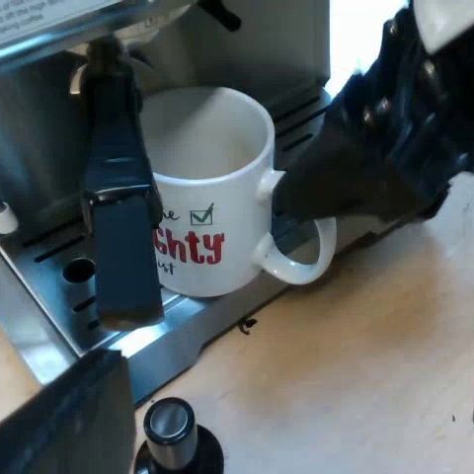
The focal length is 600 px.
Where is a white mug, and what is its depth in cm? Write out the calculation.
Pixel: (208, 135)
Opposite edges: (230, 89), (249, 281)
Size in the image = sqrt((249 - 230)^2 + (281 - 89)^2) = 193 px
Real size: about 11.2 cm
Depth = focal length * real size / size in the image = 600 * 11.2 / 193 = 34.8 cm
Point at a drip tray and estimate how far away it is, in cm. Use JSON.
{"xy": [50, 257], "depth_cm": 36.8}
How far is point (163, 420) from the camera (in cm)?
29.1
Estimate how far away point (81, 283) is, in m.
0.357
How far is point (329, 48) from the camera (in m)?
0.492
